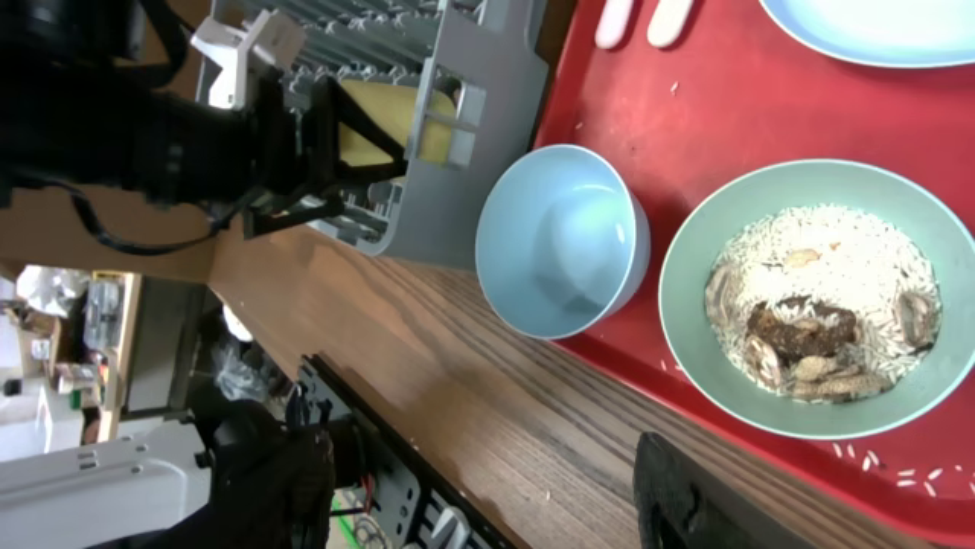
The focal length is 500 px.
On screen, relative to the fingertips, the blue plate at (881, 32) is higher.
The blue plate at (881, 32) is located 27.8 centimetres from the end effector's fingertips.
